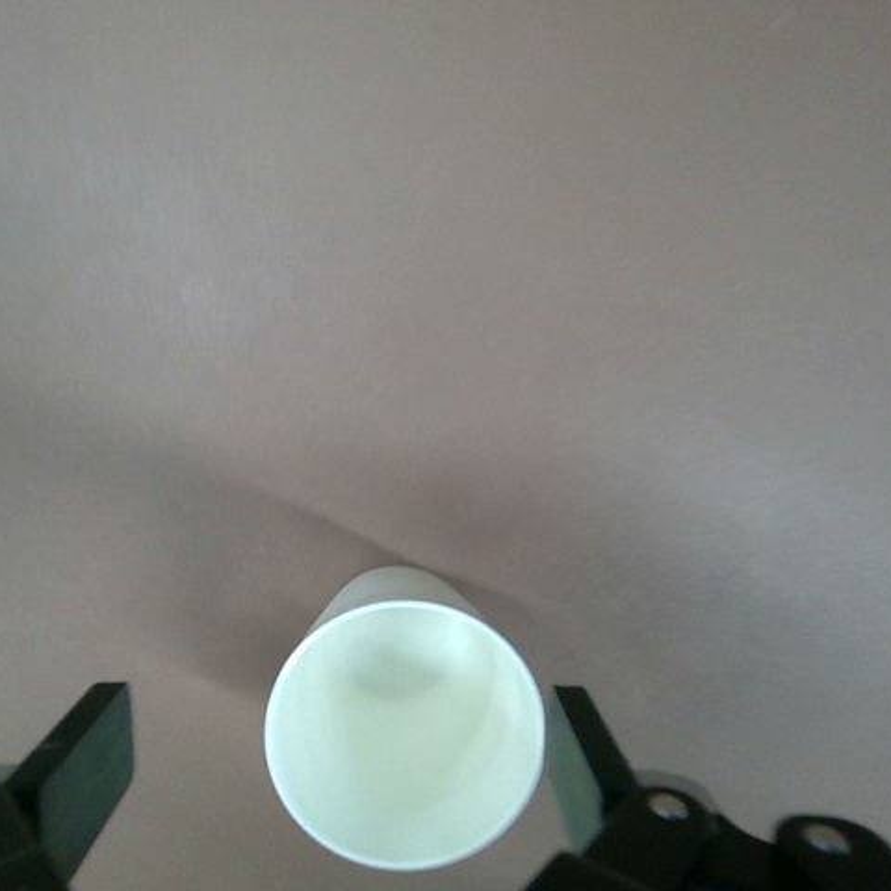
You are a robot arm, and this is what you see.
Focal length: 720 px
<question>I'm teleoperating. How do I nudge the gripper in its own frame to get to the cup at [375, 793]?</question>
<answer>right: 0.8 cm, down: 4.8 cm and forward: 5.4 cm</answer>
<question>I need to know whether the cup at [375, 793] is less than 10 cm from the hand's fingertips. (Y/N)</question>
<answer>Y</answer>
